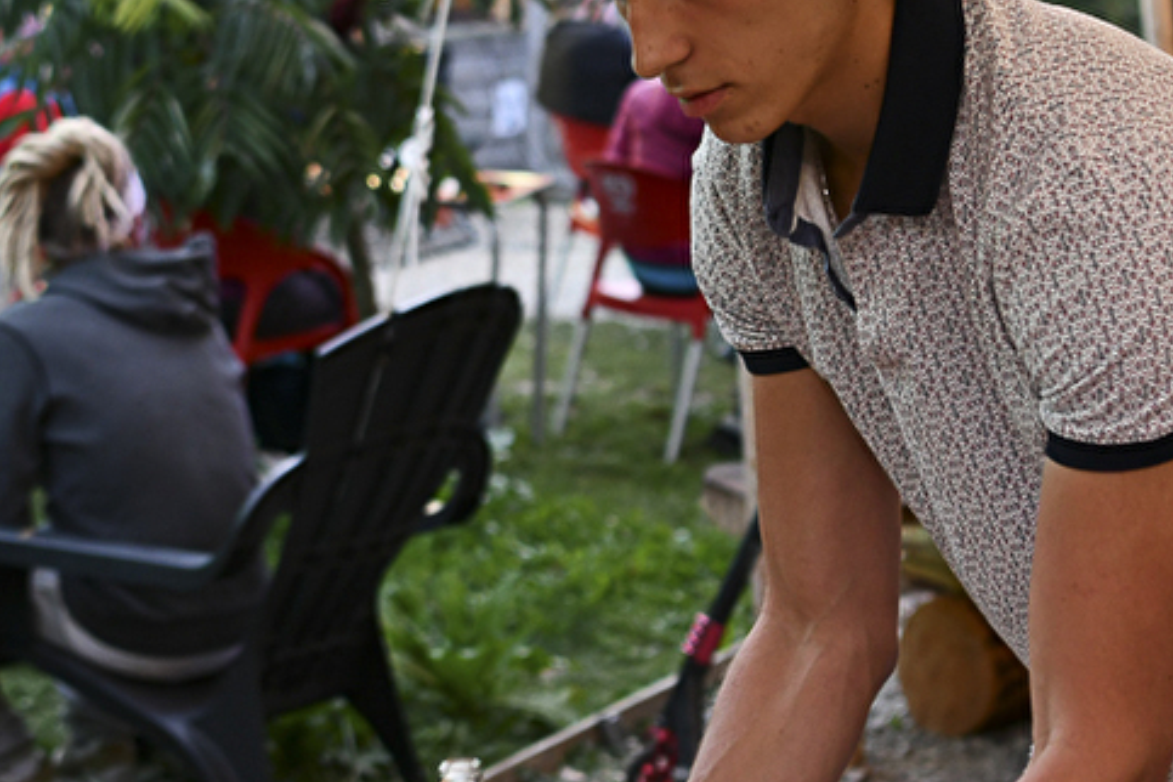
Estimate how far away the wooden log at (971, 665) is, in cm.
505.1
